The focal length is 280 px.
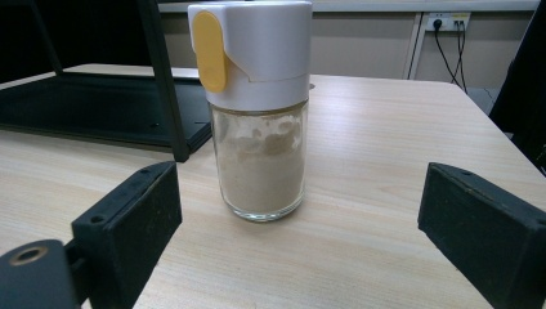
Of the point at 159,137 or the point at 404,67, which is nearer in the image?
the point at 159,137

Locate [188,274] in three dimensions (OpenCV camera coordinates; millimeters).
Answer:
(-44, 62, 145)

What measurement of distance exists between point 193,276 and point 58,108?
326 mm

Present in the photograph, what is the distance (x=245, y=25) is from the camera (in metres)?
0.113

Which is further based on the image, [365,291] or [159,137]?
[159,137]

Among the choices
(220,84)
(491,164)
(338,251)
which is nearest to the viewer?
(220,84)

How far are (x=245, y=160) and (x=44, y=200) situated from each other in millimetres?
160

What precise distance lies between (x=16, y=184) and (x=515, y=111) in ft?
4.626

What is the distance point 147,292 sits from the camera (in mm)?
136

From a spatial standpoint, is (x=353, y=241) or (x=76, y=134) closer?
(x=353, y=241)

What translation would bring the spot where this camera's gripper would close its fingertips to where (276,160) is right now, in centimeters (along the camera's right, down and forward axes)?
(-0.7, -0.3, 4.0)

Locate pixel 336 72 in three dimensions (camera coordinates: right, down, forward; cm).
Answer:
(34.3, -44.0, 150.4)

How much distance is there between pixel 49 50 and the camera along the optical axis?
0.473 meters

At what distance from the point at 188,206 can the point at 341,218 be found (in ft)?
0.338

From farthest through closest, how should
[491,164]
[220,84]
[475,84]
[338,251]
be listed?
[475,84] > [491,164] > [338,251] > [220,84]

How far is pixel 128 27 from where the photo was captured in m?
1.366

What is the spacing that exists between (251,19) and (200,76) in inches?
1.31

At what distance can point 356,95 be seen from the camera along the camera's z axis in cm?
39.6

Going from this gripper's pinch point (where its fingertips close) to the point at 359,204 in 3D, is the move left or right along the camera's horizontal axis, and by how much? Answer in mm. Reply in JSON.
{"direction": "right", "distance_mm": 51}

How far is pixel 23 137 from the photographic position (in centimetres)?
29.1

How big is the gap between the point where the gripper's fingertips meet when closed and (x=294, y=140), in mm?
44

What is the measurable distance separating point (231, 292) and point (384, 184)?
0.137m

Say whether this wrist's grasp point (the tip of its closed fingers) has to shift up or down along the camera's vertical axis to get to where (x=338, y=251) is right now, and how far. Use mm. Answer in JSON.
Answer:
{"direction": "down", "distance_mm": 48}

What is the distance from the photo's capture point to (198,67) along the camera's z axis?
0.405 feet

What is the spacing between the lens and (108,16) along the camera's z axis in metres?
1.302

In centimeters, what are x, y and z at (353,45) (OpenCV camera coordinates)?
(40.9, -55.2, 141.7)

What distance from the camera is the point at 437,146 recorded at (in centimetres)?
26.5
